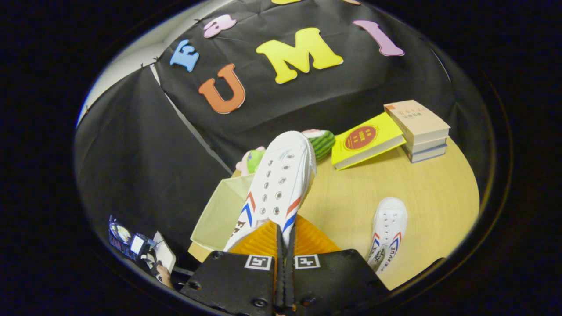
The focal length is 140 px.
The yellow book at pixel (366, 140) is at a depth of 429 millimeters.
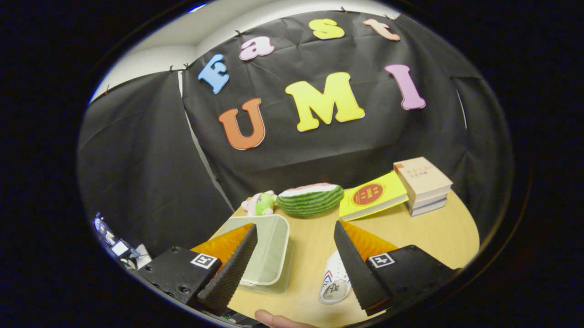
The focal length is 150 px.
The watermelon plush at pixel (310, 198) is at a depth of 577 millimeters.
